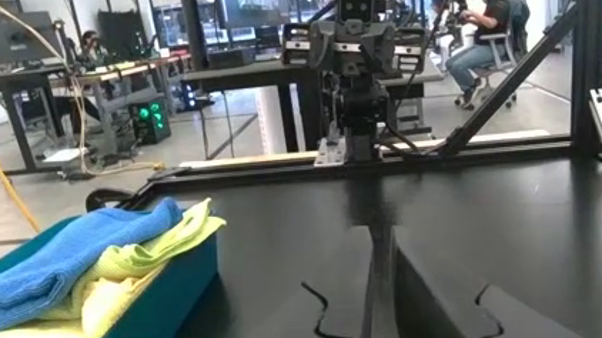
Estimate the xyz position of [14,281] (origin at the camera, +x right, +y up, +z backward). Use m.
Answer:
(-0.211, -0.084, -0.359)

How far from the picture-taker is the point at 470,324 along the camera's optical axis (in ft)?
0.199

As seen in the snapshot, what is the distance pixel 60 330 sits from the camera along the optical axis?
0.341 metres

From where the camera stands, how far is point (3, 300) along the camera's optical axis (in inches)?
14.08

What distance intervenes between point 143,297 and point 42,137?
519.5cm

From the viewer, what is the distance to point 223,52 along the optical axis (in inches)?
60.09

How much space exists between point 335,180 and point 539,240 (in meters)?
0.347

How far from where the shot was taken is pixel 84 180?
161.58 inches

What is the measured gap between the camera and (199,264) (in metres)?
0.470

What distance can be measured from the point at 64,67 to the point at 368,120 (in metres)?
4.414

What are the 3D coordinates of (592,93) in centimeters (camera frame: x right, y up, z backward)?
(45.0, 11.7, -67.4)

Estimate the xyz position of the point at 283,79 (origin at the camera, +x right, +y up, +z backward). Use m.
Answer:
(-0.051, 0.273, -1.413)

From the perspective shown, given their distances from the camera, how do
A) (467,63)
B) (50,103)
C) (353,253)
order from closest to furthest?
(353,253), (467,63), (50,103)

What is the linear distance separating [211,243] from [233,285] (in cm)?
5.1

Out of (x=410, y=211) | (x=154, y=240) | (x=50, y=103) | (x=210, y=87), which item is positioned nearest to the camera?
(x=154, y=240)

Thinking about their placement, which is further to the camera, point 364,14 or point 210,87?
point 210,87

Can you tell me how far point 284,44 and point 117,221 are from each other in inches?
11.88

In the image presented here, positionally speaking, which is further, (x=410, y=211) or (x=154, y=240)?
(x=410, y=211)

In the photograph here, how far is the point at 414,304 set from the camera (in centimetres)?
8.2

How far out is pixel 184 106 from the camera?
5.902 metres

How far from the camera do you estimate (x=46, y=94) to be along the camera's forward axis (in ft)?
15.177

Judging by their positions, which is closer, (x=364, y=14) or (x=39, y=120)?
(x=364, y=14)

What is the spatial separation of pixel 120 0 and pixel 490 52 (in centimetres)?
380.3
